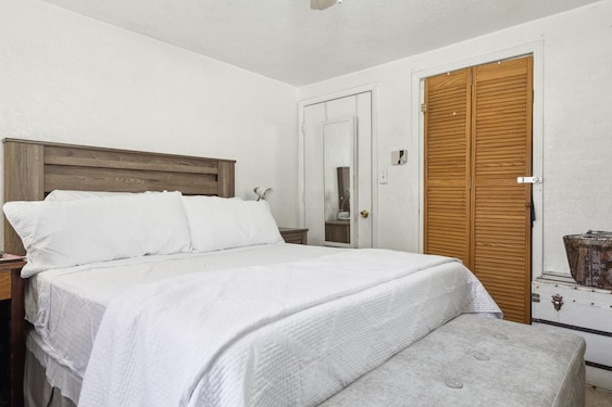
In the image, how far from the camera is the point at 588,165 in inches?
96.3

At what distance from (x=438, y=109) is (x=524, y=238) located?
1.23 m

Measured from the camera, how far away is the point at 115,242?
6.46 ft

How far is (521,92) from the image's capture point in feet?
8.98

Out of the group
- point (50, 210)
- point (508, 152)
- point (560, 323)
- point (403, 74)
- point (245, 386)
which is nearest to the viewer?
point (245, 386)

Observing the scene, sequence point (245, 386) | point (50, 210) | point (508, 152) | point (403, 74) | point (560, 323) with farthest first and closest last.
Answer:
point (403, 74)
point (508, 152)
point (560, 323)
point (50, 210)
point (245, 386)

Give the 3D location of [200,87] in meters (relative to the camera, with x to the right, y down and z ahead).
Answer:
(-0.92, -1.01, 3.20)

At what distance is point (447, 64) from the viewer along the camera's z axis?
10.1 ft

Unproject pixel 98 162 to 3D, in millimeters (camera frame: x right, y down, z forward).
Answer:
(-1399, -277, 2459)

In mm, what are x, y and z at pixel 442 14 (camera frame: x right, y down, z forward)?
(933, -1289, 2552)

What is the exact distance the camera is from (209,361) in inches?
33.9

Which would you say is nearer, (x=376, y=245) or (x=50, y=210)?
(x=50, y=210)

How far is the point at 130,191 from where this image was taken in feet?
8.60

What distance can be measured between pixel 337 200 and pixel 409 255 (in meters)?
1.81

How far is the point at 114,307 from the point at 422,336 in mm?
1178

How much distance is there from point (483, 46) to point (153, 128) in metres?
2.64

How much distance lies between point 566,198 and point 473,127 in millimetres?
833

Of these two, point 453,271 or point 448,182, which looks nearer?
point 453,271

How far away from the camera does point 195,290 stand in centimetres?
124

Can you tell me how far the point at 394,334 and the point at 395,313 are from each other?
0.26 feet

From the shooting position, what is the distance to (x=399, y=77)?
3.37 m

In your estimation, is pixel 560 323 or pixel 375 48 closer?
pixel 560 323

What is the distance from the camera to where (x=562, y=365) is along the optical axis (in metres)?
1.27
